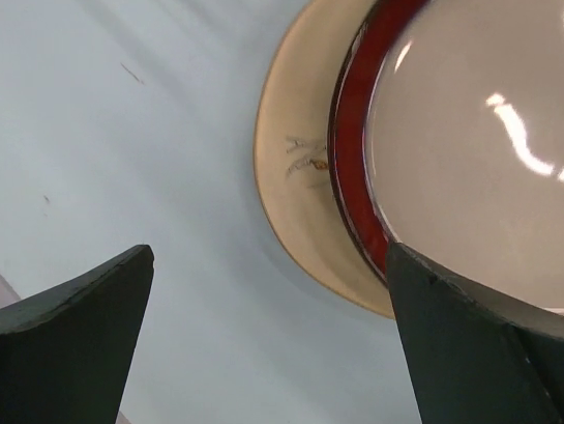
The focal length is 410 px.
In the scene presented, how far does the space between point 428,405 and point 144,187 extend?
0.826 ft

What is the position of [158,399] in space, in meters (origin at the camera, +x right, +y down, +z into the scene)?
(-0.103, 0.157, 0.336)

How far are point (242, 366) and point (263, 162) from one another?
0.16m

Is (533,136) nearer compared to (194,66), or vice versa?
(533,136)

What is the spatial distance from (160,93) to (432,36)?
182 mm

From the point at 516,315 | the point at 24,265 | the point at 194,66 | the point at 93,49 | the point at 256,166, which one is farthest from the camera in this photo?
the point at 24,265

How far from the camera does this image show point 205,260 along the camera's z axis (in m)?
0.30

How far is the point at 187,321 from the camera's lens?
313 millimetres

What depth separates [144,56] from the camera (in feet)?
0.93

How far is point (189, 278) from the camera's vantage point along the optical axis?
0.30 m

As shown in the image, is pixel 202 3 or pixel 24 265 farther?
pixel 24 265

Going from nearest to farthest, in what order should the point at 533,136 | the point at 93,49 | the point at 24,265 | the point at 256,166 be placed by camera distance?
the point at 533,136
the point at 256,166
the point at 93,49
the point at 24,265

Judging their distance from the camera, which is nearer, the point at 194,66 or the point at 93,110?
the point at 194,66

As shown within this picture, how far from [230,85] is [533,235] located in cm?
19.8

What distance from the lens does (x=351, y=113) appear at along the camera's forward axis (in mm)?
202

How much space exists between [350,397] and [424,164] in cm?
17.0

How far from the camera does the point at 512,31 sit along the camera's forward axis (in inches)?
7.79

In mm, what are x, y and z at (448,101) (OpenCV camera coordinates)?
(86, -57, 209)

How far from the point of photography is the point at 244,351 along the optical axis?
301mm

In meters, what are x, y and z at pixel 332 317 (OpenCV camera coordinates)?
(0.034, 0.071, 0.274)

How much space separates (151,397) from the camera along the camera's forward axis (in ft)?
1.11

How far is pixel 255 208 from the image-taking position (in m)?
0.28

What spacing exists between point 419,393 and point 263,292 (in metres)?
0.18
